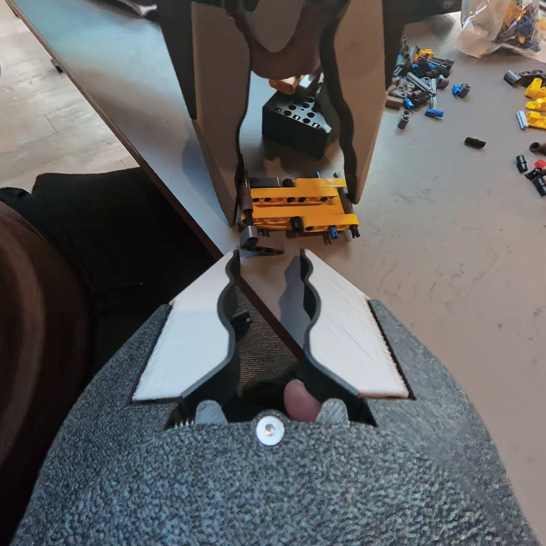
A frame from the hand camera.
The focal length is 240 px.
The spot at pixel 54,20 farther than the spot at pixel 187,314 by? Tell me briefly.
17.5 cm farther.
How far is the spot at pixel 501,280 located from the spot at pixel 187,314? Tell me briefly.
It comes to 20.2 cm.
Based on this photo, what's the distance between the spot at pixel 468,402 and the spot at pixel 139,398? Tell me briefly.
Close to 8.5 cm.
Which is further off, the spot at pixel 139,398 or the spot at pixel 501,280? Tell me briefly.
The spot at pixel 501,280 is further.
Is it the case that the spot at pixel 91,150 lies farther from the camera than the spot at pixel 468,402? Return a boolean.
True
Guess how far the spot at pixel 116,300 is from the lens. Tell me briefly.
25.5 cm, roughly.
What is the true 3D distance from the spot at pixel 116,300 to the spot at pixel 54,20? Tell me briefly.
~30.9 cm
